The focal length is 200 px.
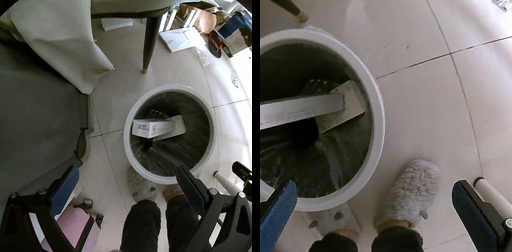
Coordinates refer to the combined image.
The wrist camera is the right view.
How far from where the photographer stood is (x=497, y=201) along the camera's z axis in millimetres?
406

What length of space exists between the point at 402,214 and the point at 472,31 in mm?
504

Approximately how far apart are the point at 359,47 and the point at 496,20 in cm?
39.8

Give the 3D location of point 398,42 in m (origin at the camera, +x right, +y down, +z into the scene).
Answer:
(0.033, -0.201, 0.441)

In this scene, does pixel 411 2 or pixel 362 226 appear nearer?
pixel 411 2

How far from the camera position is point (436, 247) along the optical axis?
0.56 metres

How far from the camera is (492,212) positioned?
7.5 centimetres

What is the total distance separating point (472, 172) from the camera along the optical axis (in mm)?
508

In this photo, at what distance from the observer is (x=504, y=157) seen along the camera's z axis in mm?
503

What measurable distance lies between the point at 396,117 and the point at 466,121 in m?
0.19

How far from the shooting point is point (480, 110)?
0.47m

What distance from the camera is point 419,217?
1.517 ft

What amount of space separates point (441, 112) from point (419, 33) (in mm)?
205

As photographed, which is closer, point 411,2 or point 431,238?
point 411,2

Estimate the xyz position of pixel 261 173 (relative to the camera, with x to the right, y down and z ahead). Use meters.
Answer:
(-0.192, 0.075, 0.253)

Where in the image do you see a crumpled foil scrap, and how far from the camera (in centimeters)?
[501,0], 41.5 centimeters

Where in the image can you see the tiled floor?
(438,23)

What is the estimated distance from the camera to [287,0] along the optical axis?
0.30 meters

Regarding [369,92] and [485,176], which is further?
[485,176]
